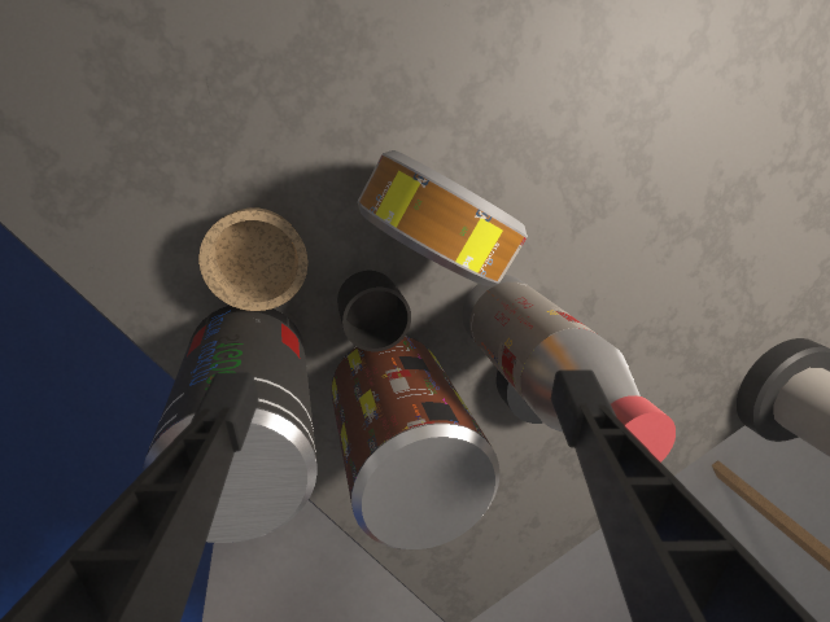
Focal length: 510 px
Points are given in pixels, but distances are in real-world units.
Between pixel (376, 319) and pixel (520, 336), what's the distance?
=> 93 millimetres
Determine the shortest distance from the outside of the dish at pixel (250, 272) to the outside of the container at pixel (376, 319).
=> 24 millimetres
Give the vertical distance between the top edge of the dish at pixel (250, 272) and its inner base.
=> 15 millimetres
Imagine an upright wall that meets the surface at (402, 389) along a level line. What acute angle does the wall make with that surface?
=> 0°
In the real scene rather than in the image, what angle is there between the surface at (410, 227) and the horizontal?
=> 34°
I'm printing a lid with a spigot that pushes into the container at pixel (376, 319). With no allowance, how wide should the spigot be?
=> 35 millimetres
